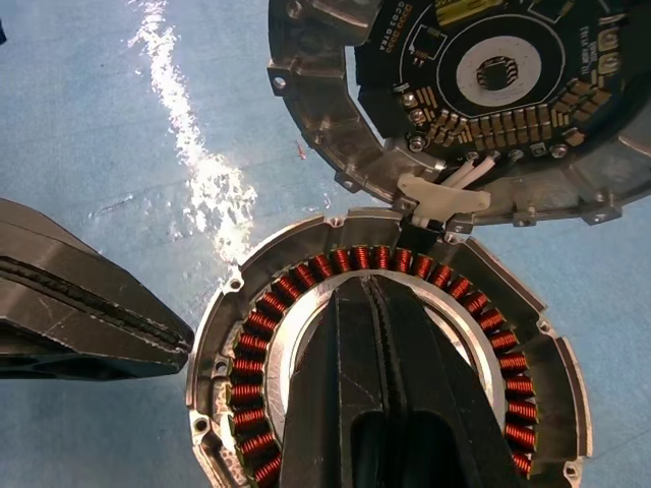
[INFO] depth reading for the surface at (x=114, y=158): 0.17 m
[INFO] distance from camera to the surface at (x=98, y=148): 0.17 m
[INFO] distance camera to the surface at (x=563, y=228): 0.17 m
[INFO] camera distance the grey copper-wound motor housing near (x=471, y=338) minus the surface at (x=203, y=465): 0.03 m
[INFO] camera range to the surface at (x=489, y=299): 0.12 m
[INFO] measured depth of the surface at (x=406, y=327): 0.07 m
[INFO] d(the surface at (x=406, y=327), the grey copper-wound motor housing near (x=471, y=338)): 0.05 m
